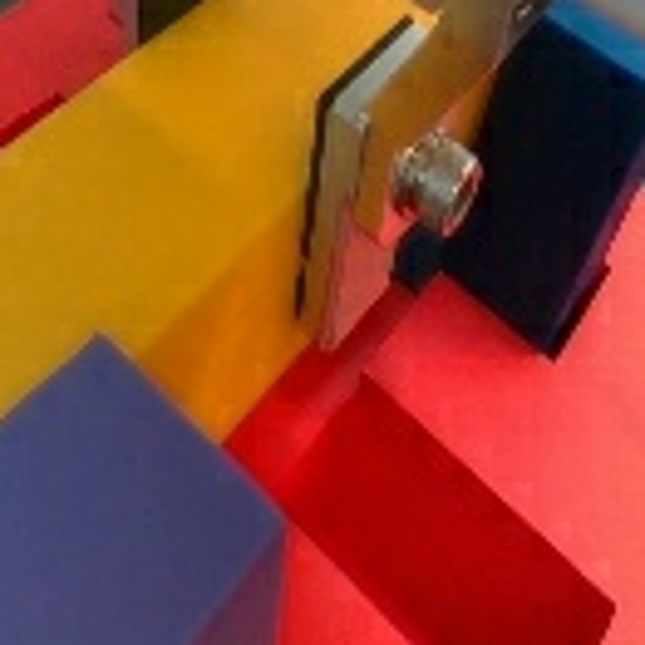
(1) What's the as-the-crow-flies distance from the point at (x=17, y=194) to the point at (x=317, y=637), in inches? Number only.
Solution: 3.1
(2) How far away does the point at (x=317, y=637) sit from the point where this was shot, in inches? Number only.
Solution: 5.6
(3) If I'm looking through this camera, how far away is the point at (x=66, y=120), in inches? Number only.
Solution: 4.7
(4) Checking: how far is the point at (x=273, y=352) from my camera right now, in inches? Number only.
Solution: 5.3
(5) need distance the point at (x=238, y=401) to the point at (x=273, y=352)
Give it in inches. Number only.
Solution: 0.4
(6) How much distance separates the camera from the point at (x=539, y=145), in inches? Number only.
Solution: 6.6
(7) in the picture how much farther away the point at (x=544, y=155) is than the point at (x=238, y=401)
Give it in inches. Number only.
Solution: 1.4
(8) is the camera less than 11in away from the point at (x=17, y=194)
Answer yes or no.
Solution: yes
